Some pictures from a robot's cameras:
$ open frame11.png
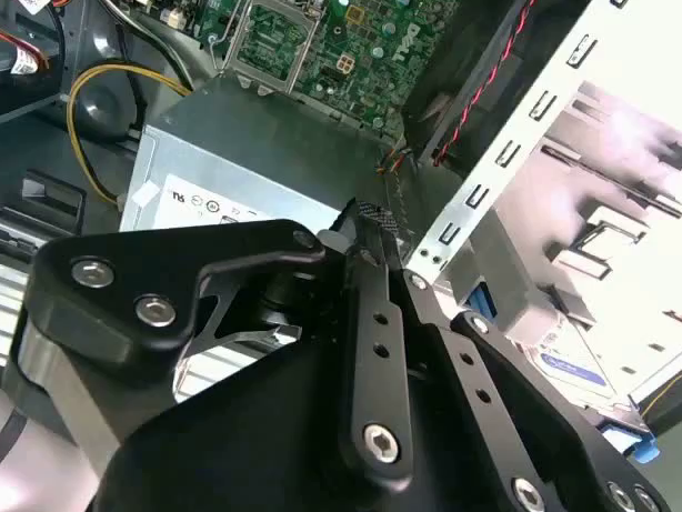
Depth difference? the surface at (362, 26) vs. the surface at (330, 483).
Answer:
About 23.2 cm
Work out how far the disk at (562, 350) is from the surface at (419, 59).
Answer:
About 24.4 cm
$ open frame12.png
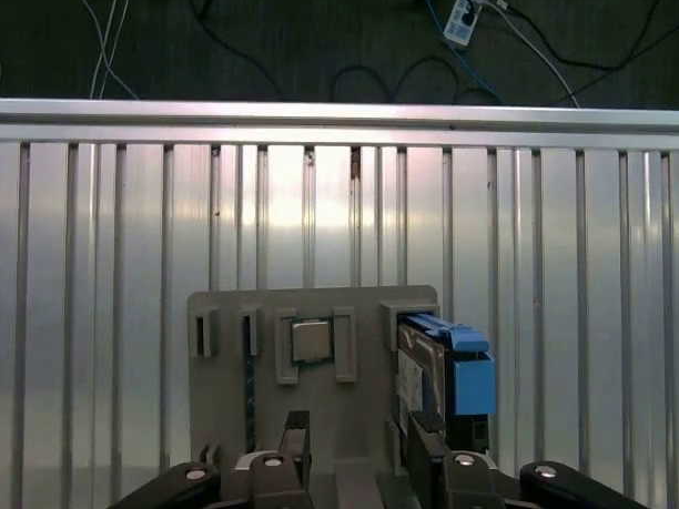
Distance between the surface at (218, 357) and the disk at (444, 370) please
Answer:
About 20.8 cm
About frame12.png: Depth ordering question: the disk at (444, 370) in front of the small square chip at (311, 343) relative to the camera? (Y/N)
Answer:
Y
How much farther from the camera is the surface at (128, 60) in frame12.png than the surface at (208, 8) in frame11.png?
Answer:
93.2 cm
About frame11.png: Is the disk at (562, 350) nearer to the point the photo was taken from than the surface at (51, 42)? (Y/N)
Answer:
N
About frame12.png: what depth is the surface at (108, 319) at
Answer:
About 36.2 cm
